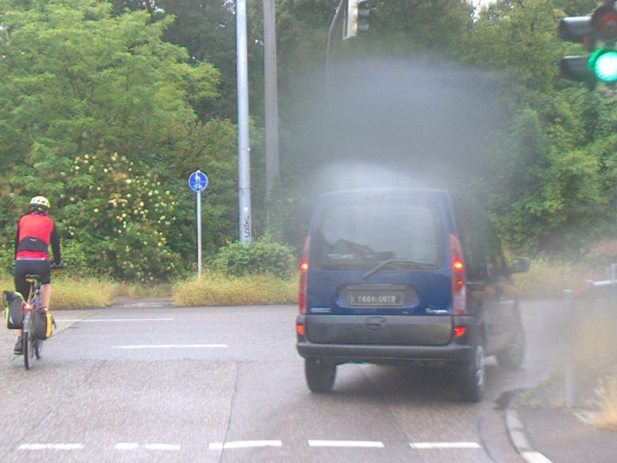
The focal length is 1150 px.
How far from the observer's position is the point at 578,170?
100 feet

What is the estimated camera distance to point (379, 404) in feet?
32.2

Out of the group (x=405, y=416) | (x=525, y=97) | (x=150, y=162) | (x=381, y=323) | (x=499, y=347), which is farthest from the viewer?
(x=525, y=97)

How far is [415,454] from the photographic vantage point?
763 centimetres

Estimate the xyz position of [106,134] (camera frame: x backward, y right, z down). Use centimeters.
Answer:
(-3053, -540, -245)

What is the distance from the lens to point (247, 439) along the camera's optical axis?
8178 millimetres

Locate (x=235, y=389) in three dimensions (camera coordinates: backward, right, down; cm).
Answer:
(-1080, -68, 142)

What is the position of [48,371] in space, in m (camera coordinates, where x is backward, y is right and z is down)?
(-12.09, -2.75, 1.41)

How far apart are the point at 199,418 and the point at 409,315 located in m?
1.96

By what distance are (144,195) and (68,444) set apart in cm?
2296

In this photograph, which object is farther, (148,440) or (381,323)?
(381,323)

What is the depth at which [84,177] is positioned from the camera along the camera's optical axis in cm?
2898

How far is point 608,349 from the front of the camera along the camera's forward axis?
43.6 ft

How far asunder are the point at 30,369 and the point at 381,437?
5193 mm

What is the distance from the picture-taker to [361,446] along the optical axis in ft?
26.0

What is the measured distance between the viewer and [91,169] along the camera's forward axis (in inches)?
1183

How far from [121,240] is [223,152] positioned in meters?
5.48

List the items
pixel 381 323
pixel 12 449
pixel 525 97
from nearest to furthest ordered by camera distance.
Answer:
1. pixel 12 449
2. pixel 381 323
3. pixel 525 97

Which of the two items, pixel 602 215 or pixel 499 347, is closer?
pixel 499 347

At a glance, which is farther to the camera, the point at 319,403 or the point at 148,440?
the point at 319,403

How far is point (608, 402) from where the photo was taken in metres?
8.49

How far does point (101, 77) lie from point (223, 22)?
32407 millimetres

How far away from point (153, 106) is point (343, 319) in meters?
21.8
